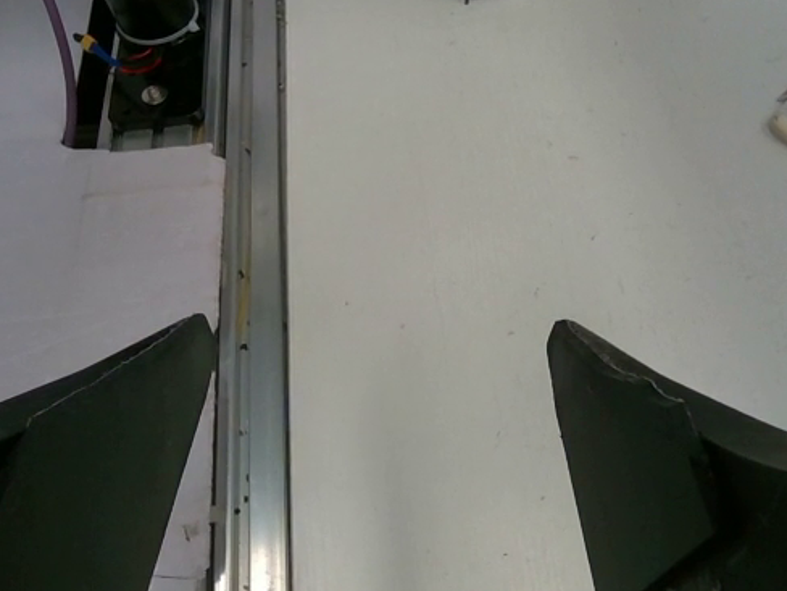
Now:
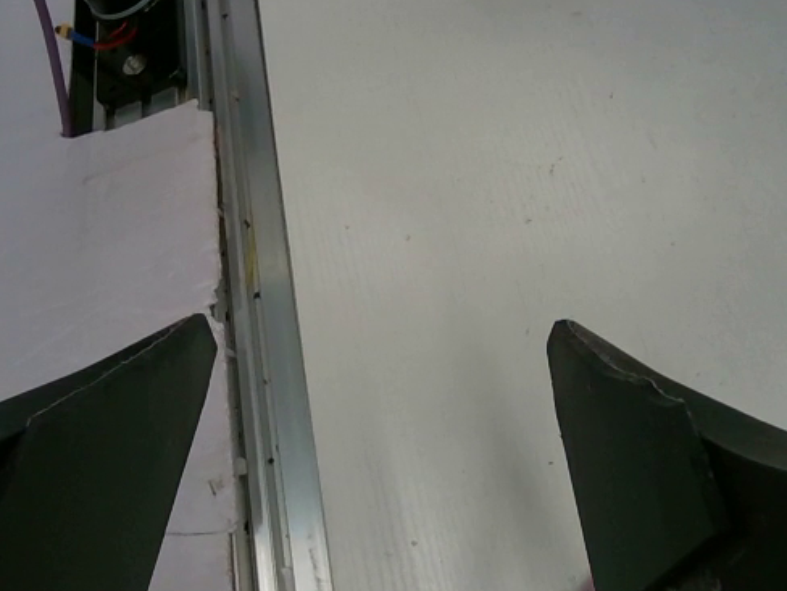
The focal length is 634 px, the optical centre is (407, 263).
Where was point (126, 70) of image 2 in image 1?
[144, 97]
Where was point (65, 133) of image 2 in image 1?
[66, 142]
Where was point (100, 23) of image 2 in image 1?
[122, 41]
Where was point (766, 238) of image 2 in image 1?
[701, 389]
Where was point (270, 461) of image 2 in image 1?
[236, 511]
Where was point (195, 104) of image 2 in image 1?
[210, 147]
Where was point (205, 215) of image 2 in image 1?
[208, 261]
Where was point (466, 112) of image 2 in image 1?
[468, 221]
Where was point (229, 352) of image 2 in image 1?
[217, 401]
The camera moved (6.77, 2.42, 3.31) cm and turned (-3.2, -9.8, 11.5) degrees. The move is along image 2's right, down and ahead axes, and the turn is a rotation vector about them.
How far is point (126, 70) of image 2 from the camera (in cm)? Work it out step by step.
Match in image 1: (144, 97)
Lens distortion: small
Without the rotation = (144, 97) rotated by (3.2, 9.8, -11.5) degrees = (231, 113)
Disparity in x = 231 - 126 = 105 px
Pixels from centre = 231 - 407 = -176 px
Depth = (focal length · move right - pixels from centre · move ahead) / disparity = (634 · 6.77 - (-176) · 3.31) / 105 = (4292.18 - (-582.56)) / 105 = 4874.74 / 105 = 46.4 cm
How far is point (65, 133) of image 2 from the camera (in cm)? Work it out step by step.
Match in image 1: (66, 142)
Lens distortion: small
Without the rotation = (66, 142) rotated by (3.2, 9.8, -11.5) degrees = (173, 171)
Disparity in x = 173 - 65 = 108 px
Pixels from centre = 173 - 407 = -234 px
Depth = (focal length · move right - pixels from centre · move ahead) / disparity = (634 · 6.77 - (-234) · 3.31) / 108 = (4292.18 - (-774.54)) / 108 = 5066.72 / 108 = 46.9 cm
